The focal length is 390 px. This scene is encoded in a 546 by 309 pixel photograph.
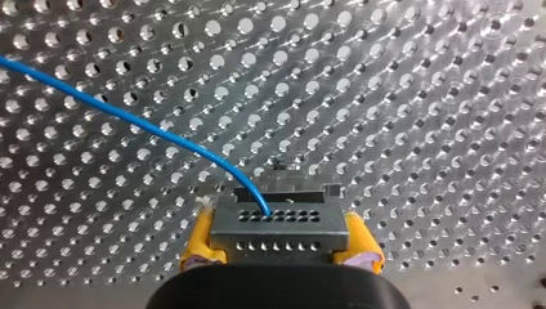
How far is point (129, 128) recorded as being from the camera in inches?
10.45

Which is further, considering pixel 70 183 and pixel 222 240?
pixel 70 183

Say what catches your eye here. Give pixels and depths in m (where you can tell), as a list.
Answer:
- small metal connector [277, 223]: 0.135 m
- blue cable [129, 119]

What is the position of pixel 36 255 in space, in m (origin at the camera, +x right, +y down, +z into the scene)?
(-0.191, 0.072, 0.313)

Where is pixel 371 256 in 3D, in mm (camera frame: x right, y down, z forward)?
(32, 30, 129)

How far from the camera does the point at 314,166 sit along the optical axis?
0.910ft

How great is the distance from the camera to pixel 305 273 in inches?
3.69

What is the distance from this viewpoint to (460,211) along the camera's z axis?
29.1cm

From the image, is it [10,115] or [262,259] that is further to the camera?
[10,115]

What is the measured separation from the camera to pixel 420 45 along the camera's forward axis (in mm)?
241

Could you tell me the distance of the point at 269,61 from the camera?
0.806 ft

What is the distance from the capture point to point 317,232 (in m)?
0.130

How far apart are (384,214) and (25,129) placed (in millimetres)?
264

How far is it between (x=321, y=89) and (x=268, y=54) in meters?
0.041

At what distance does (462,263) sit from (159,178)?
0.246m

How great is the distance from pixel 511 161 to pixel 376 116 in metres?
0.104

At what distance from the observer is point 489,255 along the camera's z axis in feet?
1.011

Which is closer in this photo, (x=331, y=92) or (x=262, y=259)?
(x=262, y=259)
